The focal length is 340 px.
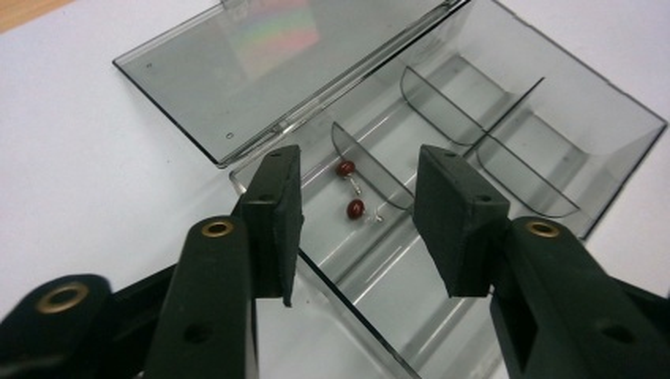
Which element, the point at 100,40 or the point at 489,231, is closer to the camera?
the point at 489,231

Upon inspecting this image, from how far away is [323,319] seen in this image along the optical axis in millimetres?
166

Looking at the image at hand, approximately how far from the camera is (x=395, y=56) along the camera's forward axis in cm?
18.1

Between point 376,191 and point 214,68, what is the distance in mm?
130

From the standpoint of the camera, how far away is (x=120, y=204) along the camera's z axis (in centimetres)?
17.9

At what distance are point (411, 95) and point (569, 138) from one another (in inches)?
4.20

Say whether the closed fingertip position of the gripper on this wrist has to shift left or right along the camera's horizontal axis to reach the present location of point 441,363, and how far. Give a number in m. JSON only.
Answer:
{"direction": "right", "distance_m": 0.041}

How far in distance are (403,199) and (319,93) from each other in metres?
0.067

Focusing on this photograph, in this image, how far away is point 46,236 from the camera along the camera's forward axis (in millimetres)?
170

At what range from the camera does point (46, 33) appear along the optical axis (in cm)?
21.6

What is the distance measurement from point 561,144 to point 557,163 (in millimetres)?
15

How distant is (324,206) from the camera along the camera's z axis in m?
0.187

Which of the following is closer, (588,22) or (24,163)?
(24,163)

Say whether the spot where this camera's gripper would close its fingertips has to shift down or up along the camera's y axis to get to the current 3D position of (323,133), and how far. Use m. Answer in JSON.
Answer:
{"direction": "up", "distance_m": 0.032}

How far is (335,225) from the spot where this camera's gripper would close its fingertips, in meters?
0.074

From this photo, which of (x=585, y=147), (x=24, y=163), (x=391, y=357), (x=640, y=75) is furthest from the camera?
(x=640, y=75)

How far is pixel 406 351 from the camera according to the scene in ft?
0.534

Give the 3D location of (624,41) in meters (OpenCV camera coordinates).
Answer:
(0.224, -0.115, 0.264)

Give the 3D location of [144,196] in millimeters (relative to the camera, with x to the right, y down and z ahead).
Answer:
(-102, 4, 182)

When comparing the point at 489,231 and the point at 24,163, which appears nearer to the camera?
the point at 489,231

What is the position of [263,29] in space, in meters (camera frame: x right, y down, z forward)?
(-0.049, -0.110, 0.233)

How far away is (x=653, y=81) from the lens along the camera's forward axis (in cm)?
24.9

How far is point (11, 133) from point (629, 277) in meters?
0.352

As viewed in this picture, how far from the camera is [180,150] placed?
0.636ft

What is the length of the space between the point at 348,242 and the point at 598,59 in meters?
0.238

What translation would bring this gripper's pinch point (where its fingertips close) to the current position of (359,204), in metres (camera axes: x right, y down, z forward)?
(0.003, 0.006, 0.071)

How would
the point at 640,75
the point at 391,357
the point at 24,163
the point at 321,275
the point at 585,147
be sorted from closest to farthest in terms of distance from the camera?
the point at 321,275
the point at 391,357
the point at 24,163
the point at 585,147
the point at 640,75
